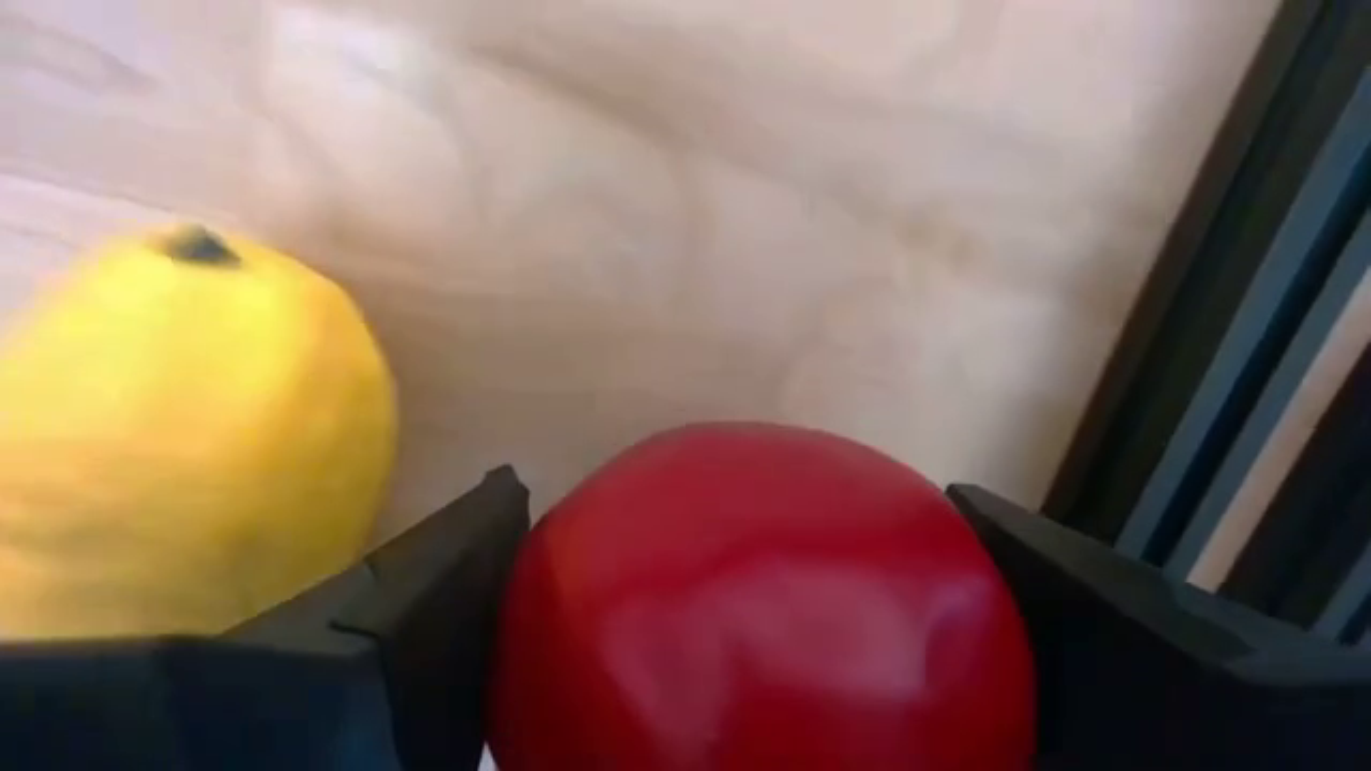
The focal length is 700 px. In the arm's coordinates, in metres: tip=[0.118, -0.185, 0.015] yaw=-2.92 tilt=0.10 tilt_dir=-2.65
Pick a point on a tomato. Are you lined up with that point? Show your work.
Tomato: pixel (763, 590)
Where the gripper would land: (756, 505)
Error right in the image ≈ -0.007 m
Error up in the image ≈ 0.014 m (measured parallel to the ground, though from here the point appears below the landing spot)
Image right, in the arm's axes = (cos(yaw), sin(yaw)) = (cos(-2.92), sin(-2.92)) = (-0.976, -0.220)
Image up, in the arm's axes = (-sin(yaw), cos(yaw)) = (0.220, -0.976)
Move = error right * image right + error up * image up = -0.007 * (-0.976, -0.220) + 0.014 * (0.220, -0.976) = (0.010, -0.012) m
New position = tip + move = (0.118, -0.185) + (0.010, -0.012) = (0.128, -0.197) m
Length of the move = sqrt(0.010^2 + (-0.012)^2) = 0.016 m
Lined up (within 0.02 m)? 0.016 < 0.02, so yes
